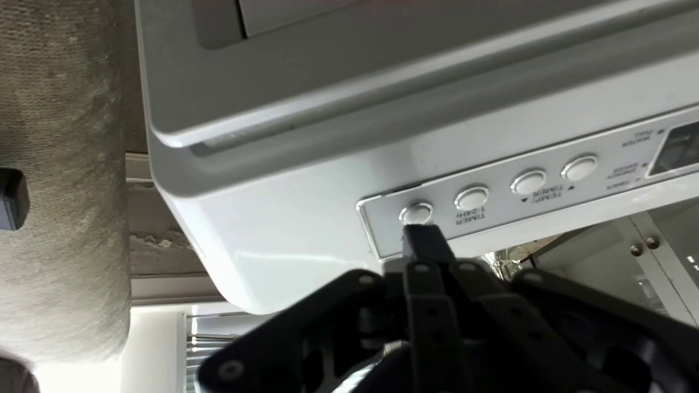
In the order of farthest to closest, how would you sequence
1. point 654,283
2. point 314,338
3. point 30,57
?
1. point 654,283
2. point 30,57
3. point 314,338

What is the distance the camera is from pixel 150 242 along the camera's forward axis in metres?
1.16

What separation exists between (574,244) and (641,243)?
0.26 m

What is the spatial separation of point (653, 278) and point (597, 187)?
4.466ft

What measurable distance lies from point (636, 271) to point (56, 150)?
161.2 cm

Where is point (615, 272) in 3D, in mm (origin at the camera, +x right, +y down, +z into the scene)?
(955, 267, 1458)

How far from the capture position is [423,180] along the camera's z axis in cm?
16.6

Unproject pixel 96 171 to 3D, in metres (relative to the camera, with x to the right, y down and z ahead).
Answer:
(-0.230, -0.025, 0.360)

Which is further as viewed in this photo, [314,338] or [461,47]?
[461,47]

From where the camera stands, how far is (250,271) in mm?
193

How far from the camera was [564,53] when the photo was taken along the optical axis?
147mm

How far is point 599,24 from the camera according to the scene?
14.0 centimetres

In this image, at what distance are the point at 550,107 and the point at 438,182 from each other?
0.162ft

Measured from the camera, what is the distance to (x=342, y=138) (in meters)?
0.15

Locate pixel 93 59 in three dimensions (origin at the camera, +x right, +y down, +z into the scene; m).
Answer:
(-0.179, -0.097, 0.277)

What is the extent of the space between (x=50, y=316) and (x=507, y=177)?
0.58m

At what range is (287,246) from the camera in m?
0.18

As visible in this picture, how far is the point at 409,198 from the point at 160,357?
3.501ft

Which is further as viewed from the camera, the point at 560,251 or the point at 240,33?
the point at 560,251

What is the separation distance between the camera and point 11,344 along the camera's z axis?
0.54m

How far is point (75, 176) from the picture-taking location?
1.110 feet

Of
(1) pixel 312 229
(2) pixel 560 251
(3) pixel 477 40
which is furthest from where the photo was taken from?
(2) pixel 560 251

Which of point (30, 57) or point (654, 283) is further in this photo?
point (654, 283)
